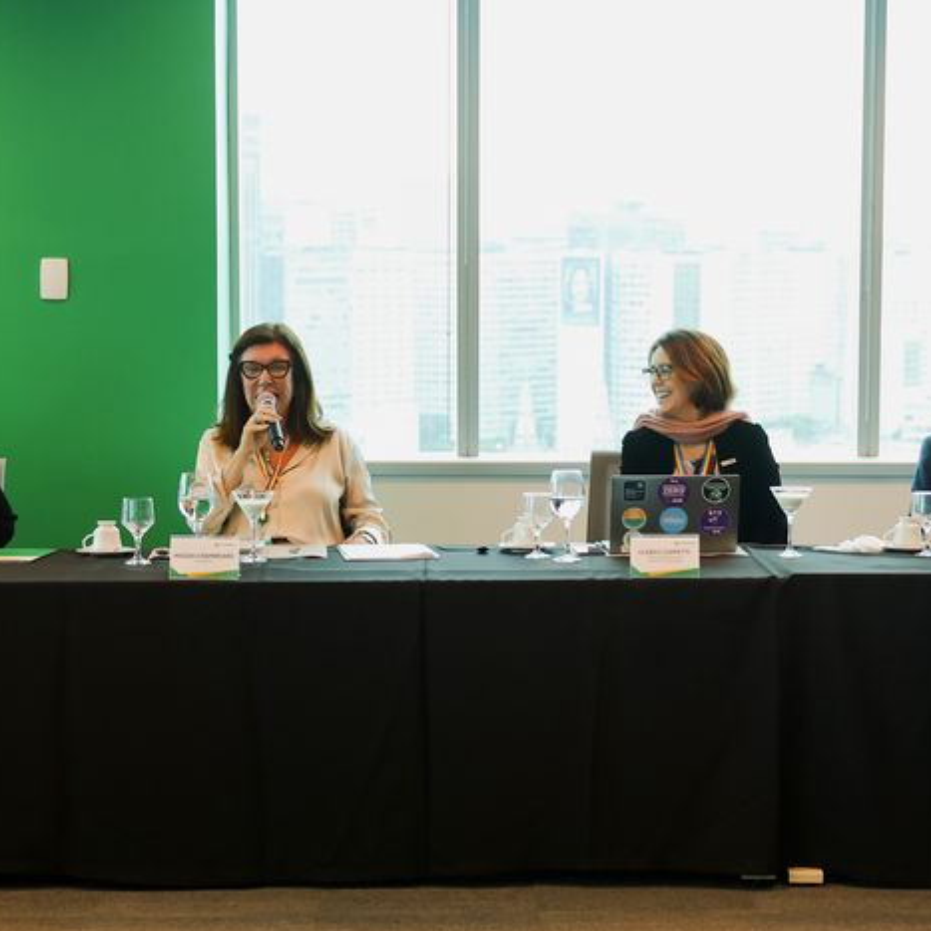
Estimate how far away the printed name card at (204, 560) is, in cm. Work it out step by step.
Opposite edges: (167, 557), (241, 557)
Actual size ≈ 16.9 cm
Apparent size = 241 - 167 = 74 px
Focal length ≈ 1620 px
Depth = focal length * actual size / apparent size = 1620 * 16.9 / 74 = 370.0 cm
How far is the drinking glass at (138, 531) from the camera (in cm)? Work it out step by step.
Opposite edges: (137, 497), (137, 567)
Actual size ≈ 16.5 cm
Apparent size = 567 - 497 = 70 px
Depth = focal length * actual size / apparent size = 1620 * 16.5 / 70 = 381.9 cm
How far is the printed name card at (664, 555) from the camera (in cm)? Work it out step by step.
Opposite edges: (627, 555), (701, 555)
Actual size ≈ 17.1 cm
Apparent size = 701 - 627 = 74 px
Depth = focal length * actual size / apparent size = 1620 * 17.1 / 74 = 374.4 cm
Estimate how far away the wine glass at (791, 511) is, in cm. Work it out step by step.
Opposite edges: (793, 485), (790, 557)
Actual size ≈ 17.5 cm
Apparent size = sqrt((793 - 790)^2 + (557 - 485)^2) = 72 px
Depth = focal length * actual size / apparent size = 1620 * 17.5 / 72 = 393.8 cm
